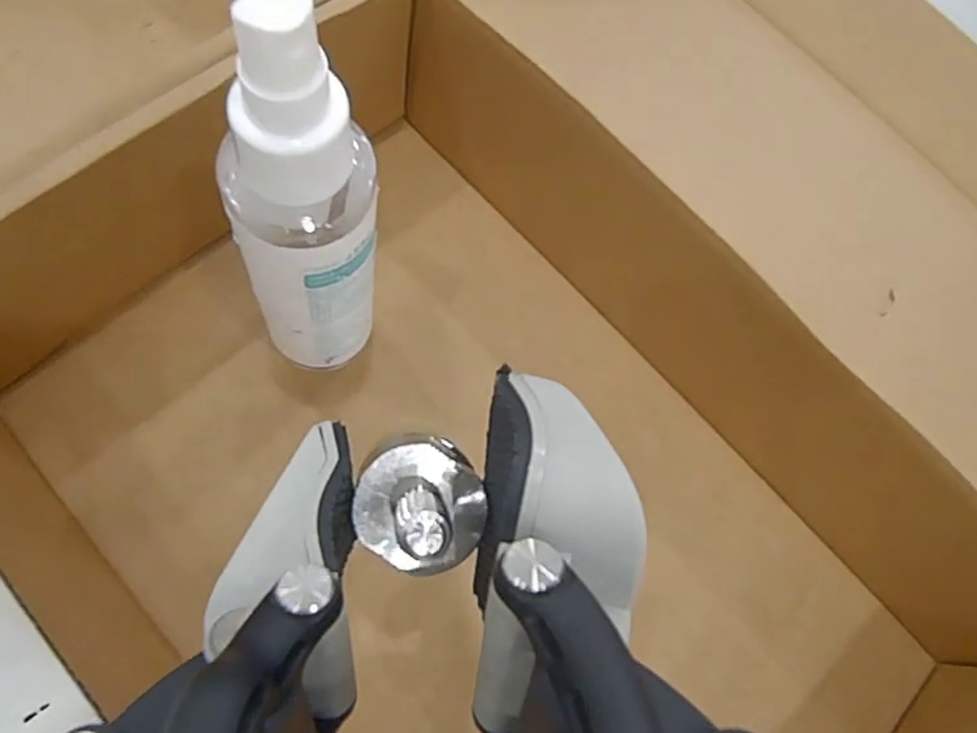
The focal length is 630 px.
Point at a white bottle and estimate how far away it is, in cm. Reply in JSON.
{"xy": [298, 167], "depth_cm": 13.4}
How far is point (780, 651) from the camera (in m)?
0.22
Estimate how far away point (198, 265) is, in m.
0.24
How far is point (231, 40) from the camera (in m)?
0.20
